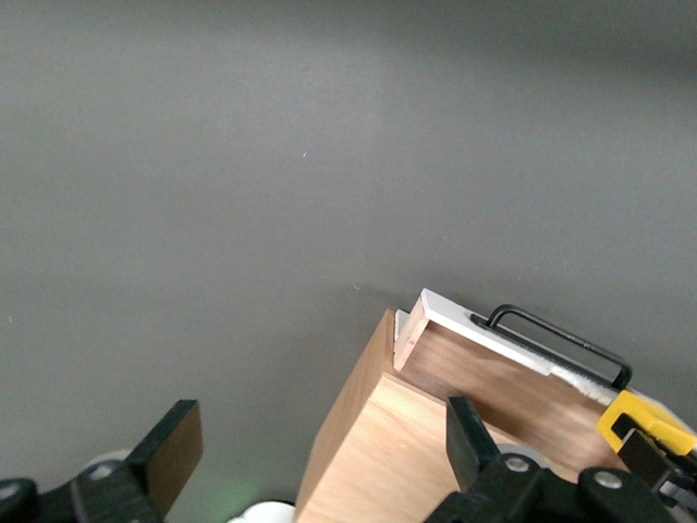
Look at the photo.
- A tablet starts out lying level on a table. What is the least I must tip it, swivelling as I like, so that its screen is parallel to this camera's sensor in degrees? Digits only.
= 15
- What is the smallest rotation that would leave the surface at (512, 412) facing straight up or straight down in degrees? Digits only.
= 9
